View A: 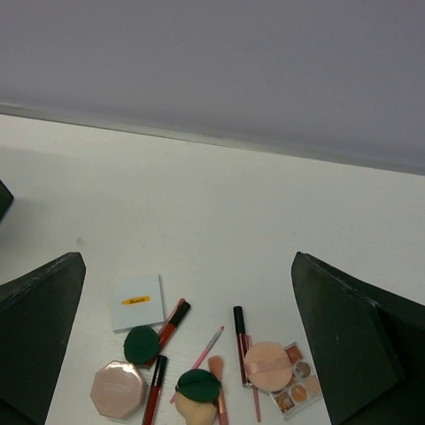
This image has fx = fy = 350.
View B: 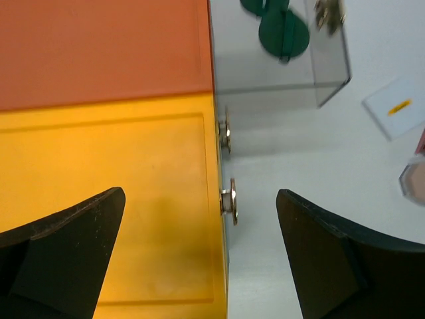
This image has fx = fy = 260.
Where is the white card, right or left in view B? Right
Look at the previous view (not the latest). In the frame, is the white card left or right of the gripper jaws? Left
